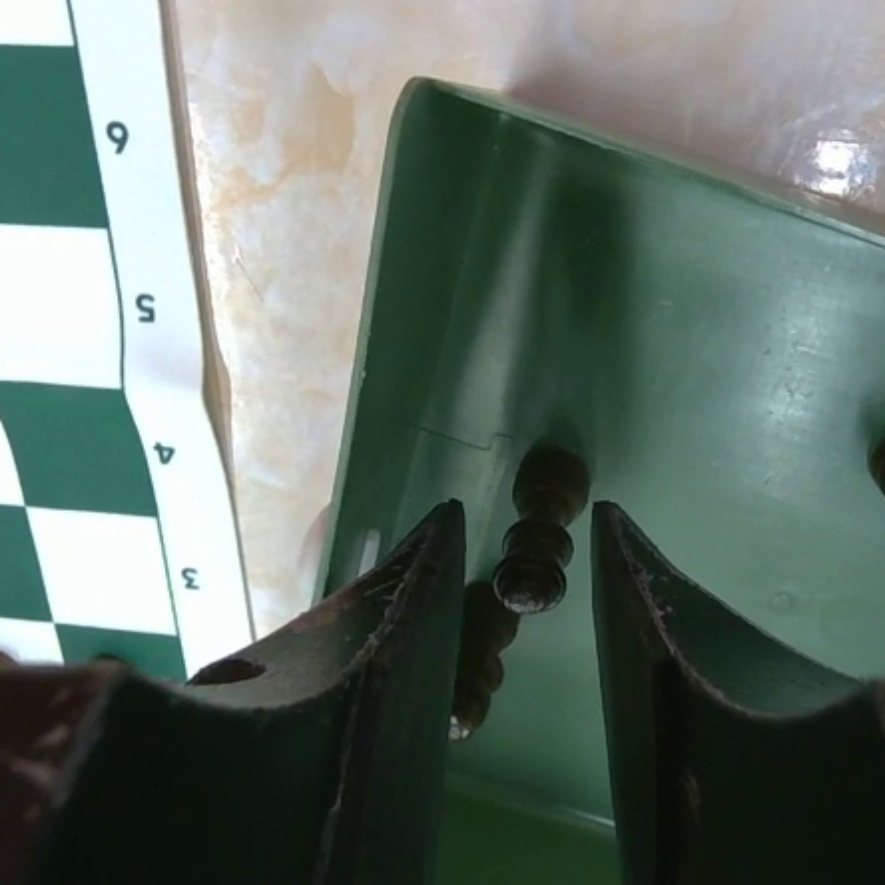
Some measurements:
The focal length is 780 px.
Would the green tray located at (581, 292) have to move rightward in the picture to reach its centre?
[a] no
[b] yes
[a]
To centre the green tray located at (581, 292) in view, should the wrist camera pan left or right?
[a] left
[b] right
[b]
